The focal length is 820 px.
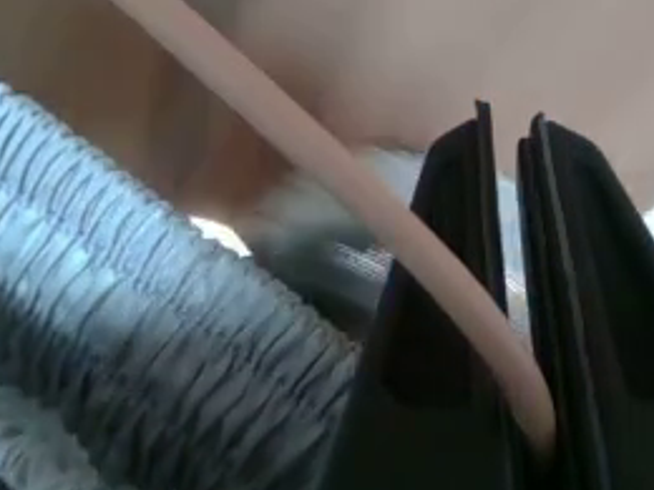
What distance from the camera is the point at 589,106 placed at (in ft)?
3.048

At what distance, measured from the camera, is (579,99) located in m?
0.914

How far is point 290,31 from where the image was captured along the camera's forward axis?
30.54 inches

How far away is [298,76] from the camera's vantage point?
0.841 meters

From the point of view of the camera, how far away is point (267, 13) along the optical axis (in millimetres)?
751
